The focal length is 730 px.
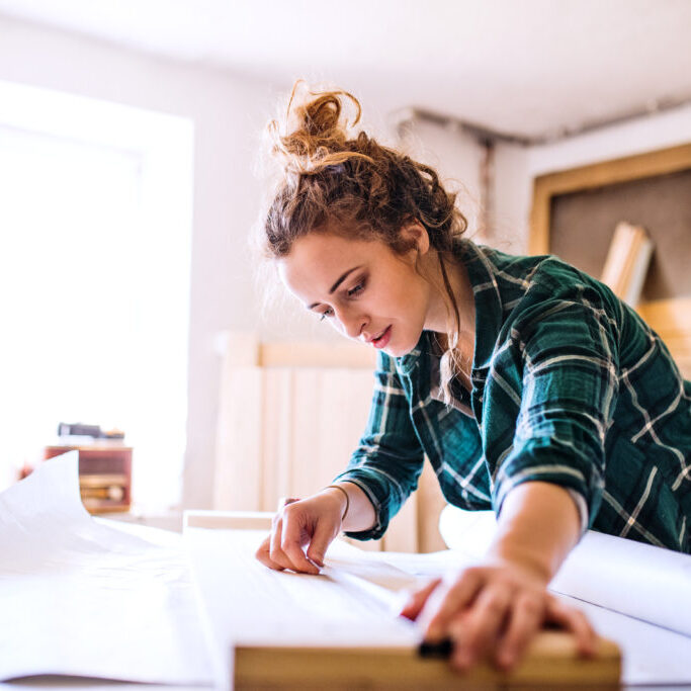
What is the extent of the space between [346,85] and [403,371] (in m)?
1.81

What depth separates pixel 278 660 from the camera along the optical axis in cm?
36

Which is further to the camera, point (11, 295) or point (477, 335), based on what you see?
point (11, 295)

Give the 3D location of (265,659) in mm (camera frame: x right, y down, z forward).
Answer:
(-39, 155, 360)

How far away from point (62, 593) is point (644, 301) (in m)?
2.49

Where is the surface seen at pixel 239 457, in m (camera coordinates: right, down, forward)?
(-0.29, 0.31, 1.98)

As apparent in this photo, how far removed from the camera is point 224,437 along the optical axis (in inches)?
78.4

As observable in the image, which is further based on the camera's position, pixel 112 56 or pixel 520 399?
pixel 112 56

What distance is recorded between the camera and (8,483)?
7.16 feet

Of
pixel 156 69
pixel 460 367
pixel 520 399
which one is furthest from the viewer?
pixel 156 69

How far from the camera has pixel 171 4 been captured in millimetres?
2010

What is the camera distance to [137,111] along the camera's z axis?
2.34 meters

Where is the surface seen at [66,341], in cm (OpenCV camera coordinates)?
(-95, -1, 247)

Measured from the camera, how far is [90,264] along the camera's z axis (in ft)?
8.31

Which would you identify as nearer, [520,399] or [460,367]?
[520,399]

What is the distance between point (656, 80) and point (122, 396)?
216 cm

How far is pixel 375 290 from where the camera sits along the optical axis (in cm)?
90

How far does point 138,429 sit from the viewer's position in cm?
252

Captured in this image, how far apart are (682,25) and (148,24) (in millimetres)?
1565

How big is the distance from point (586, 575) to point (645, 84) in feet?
7.36

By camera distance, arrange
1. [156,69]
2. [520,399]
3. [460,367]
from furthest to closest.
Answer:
[156,69] > [460,367] > [520,399]

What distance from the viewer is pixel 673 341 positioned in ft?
8.66

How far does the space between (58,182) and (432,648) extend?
2438 millimetres
